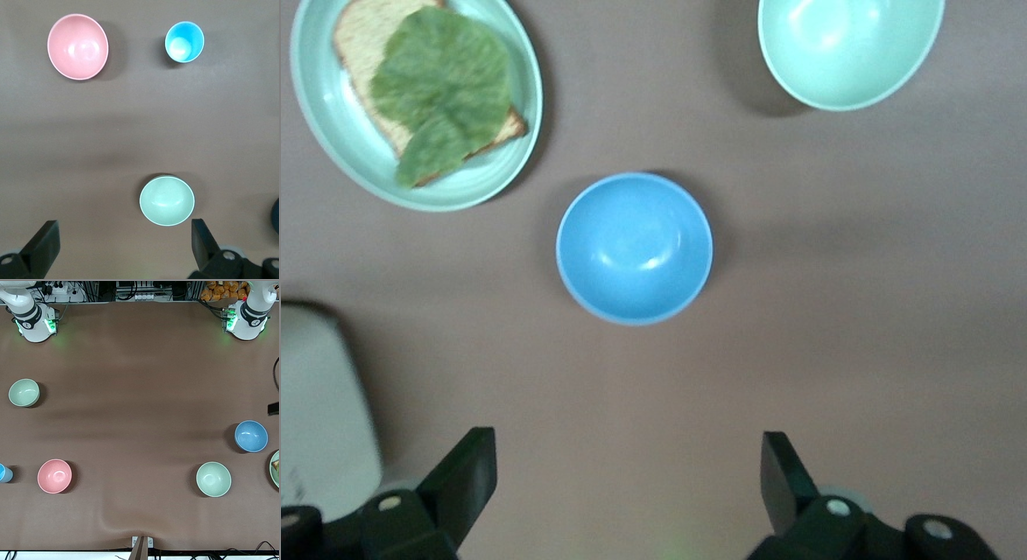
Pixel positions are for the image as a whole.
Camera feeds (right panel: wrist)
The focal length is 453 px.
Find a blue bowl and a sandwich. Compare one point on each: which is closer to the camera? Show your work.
Blue bowl: at (633, 247), depth ≈ 43.5 cm
Sandwich: at (442, 88), depth ≈ 36.4 cm
Comparison: 36.4 < 43.5
Closer to the camera: sandwich
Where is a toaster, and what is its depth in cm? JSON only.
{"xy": [322, 409], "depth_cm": 42.5}
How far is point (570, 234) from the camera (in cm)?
39.6
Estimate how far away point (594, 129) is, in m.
0.407
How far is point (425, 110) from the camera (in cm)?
37.1
